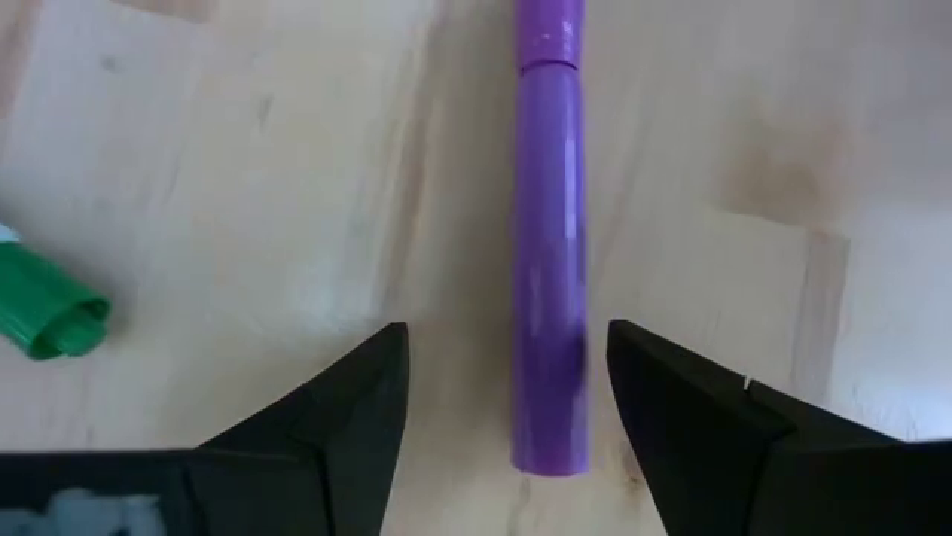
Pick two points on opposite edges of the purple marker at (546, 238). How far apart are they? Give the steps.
True size ~ 1.6 cm
Edges: (516, 238), (583, 238)
Apparent size = 583 - 516 = 67 px
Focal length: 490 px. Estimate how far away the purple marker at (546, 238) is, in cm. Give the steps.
Depth = focal length * true size / apparent size = 490 * 1.6 / 67 = 11.7 cm
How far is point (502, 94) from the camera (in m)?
0.128
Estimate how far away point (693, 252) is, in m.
0.127
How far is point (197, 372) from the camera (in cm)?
11.7
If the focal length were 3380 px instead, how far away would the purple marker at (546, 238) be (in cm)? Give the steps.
Depth = focal length * true size / apparent size = 3380 * 1.6 / 67 = 80.7 cm
